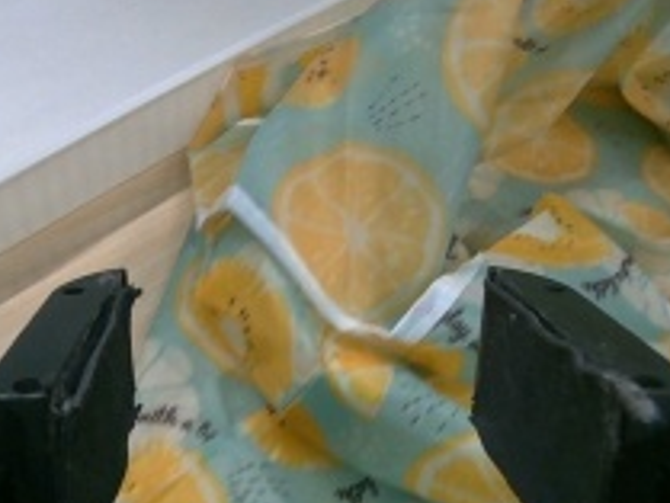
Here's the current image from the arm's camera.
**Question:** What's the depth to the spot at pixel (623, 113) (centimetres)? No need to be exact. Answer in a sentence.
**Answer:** It's 31 cm away.

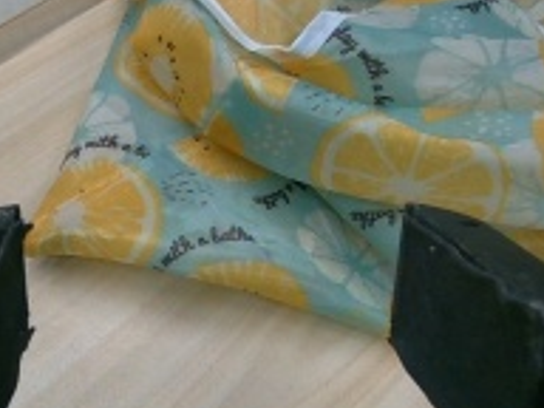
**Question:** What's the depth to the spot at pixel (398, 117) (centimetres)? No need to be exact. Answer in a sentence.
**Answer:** It's 18 cm away.

